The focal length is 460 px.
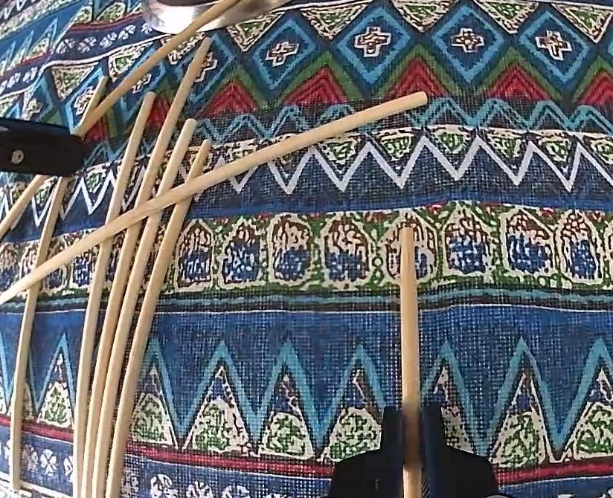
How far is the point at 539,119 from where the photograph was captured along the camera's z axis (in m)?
0.14

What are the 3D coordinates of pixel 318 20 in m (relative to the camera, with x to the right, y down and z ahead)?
(0.001, -0.101, 0.185)

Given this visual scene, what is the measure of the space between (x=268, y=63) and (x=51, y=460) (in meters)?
0.19

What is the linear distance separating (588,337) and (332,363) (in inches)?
3.13

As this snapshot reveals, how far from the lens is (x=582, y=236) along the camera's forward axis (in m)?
0.13

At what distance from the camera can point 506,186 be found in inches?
5.43

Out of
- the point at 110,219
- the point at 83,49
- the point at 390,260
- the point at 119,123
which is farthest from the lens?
the point at 83,49

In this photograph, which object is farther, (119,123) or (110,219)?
(119,123)

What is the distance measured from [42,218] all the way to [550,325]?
216mm

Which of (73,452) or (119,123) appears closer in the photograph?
(73,452)

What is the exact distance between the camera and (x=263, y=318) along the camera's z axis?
0.15 metres

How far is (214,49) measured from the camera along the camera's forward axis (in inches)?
7.70

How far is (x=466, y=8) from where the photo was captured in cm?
16.8

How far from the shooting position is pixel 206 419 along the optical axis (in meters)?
0.14

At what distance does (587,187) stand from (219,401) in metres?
0.14

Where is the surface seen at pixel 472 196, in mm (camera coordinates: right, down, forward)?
(52, -18, 140)

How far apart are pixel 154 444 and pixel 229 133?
118mm

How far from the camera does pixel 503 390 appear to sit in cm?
11.9

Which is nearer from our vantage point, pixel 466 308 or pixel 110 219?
pixel 466 308

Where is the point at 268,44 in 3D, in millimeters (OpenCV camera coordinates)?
(-20, -89, 187)

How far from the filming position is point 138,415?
0.15 meters

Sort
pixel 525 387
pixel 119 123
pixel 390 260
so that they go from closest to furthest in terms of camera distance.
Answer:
pixel 525 387
pixel 390 260
pixel 119 123
